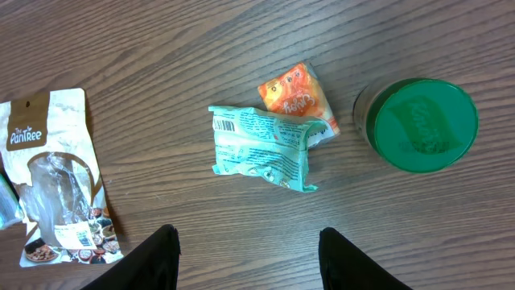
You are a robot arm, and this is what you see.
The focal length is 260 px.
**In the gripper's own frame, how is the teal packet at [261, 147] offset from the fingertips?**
Right by 0.2 in, down by 1.4 in and forward by 6.1 in.

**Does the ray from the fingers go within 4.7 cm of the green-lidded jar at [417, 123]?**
No.

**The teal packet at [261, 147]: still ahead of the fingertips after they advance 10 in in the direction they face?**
No.

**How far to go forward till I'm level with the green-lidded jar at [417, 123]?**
Around 3.8 in.

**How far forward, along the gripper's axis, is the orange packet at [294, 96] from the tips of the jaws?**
Around 6.5 in.

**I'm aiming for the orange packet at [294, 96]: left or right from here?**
Right.

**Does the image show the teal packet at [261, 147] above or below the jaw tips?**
Above.

